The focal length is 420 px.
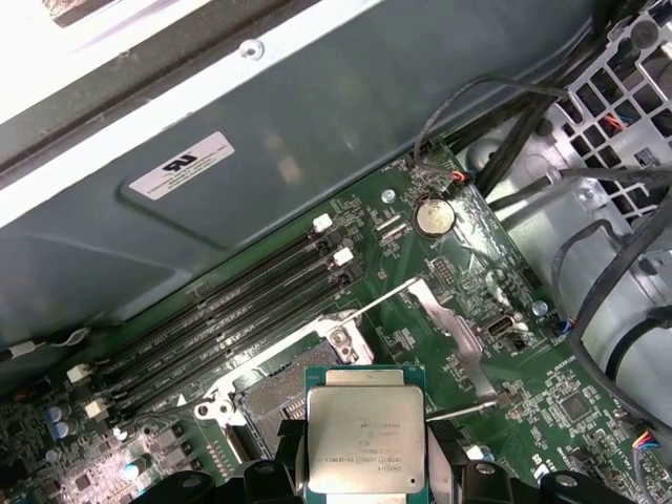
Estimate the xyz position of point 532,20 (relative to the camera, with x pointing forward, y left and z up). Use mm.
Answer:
(170, -82, 98)

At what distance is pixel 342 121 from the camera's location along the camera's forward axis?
156 millimetres

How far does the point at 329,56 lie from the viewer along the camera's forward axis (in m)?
0.112

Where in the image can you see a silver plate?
(450, 324)

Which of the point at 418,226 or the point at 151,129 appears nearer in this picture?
the point at 151,129

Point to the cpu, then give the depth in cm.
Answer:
[366, 431], 15.0 cm

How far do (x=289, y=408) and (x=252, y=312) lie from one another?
5.4 centimetres

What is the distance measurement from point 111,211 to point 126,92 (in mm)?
50

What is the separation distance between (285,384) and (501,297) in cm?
12.4

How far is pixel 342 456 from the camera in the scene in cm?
14.9

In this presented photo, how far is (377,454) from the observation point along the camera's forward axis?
14.8 centimetres

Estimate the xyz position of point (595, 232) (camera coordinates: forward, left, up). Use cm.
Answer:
(23.7, -15.0, 1.5)

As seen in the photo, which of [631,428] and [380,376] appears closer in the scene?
[380,376]

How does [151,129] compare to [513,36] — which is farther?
[513,36]

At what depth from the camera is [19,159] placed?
0.084 meters

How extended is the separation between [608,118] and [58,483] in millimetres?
341

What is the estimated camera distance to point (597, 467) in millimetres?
210

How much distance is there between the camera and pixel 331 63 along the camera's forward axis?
0.116 metres

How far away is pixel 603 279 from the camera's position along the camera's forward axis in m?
0.168
